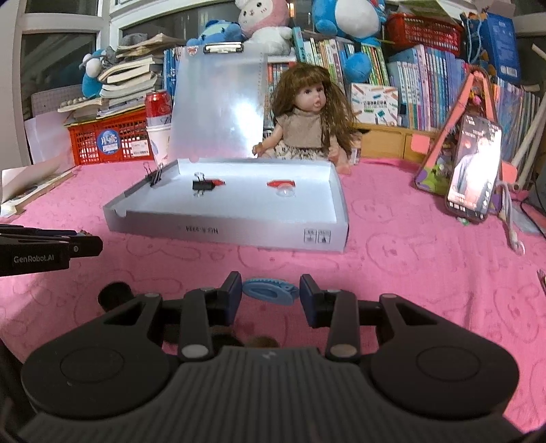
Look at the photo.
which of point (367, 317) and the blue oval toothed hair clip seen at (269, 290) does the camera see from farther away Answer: Comparing point (367, 317) with the blue oval toothed hair clip seen at (269, 290), the object at greater depth is the blue oval toothed hair clip seen at (269, 290).
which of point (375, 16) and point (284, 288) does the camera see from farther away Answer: Comparing point (375, 16) with point (284, 288), the object at greater depth is point (375, 16).
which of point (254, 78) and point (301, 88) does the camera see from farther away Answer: Comparing point (254, 78) with point (301, 88), the object at greater depth is point (254, 78).
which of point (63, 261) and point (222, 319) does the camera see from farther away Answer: Comparing point (63, 261) with point (222, 319), the object at greater depth is point (63, 261).
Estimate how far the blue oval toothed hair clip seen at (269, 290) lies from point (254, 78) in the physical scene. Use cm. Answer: Point (254, 78) and the blue oval toothed hair clip seen at (269, 290) sit about 53.8 cm from each other.
